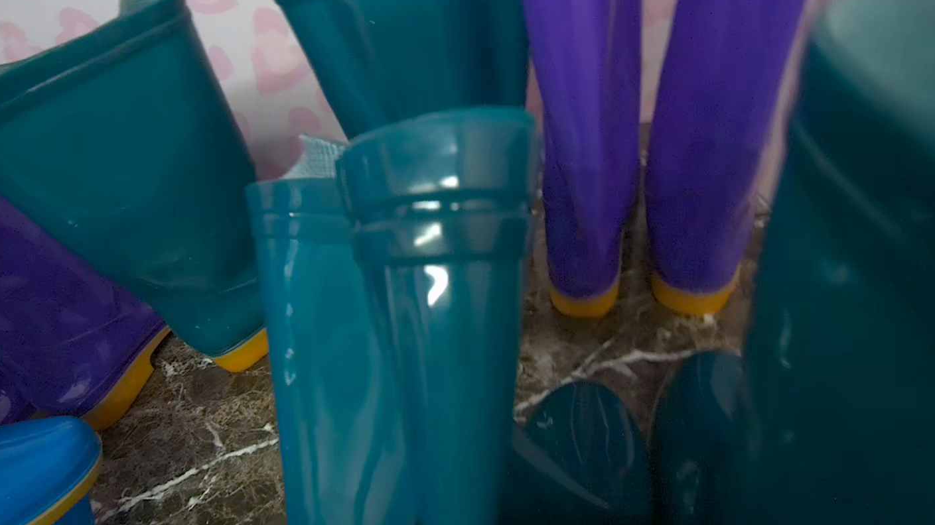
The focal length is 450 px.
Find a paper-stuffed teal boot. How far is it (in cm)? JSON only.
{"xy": [97, 130], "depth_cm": 27.5}
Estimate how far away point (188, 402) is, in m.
0.420
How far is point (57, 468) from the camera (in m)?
0.267
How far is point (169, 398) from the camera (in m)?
0.429
